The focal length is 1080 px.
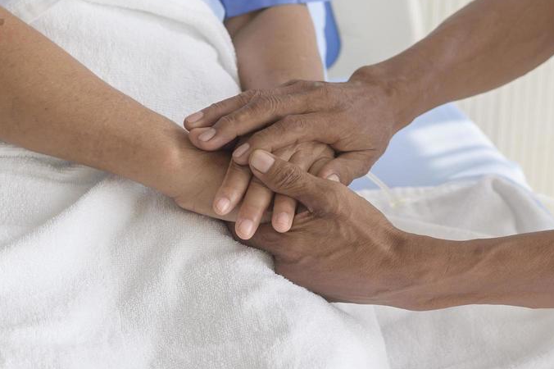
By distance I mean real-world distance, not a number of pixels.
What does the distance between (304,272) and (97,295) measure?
213mm

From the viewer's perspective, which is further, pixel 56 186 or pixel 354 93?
pixel 354 93

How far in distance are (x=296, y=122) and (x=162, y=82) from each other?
16 centimetres

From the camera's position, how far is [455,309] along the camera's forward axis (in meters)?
1.17

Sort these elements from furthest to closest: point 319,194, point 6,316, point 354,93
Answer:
point 354,93 > point 319,194 > point 6,316

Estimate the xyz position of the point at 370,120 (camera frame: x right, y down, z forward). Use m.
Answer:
(0.12, -0.08, 1.31)

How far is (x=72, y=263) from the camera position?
101cm

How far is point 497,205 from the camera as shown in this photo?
4.37 feet

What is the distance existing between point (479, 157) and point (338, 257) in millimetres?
615

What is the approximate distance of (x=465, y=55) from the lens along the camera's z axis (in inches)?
55.6

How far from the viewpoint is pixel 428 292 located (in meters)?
1.08

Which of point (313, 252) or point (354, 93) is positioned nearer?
point (313, 252)

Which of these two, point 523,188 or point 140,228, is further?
point 523,188

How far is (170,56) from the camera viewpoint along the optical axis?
1.26m

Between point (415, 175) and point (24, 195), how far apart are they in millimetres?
674

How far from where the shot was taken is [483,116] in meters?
2.37

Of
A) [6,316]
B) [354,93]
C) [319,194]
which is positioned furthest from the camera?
[354,93]

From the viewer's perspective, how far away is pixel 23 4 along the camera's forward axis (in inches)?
47.8

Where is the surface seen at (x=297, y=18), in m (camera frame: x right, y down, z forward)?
(0.03, -0.23, 1.45)

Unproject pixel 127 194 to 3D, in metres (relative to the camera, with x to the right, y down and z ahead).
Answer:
(-0.15, 0.01, 1.11)

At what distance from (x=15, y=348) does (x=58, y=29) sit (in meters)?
0.44

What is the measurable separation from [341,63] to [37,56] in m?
0.79

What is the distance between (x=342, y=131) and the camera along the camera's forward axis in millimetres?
1269
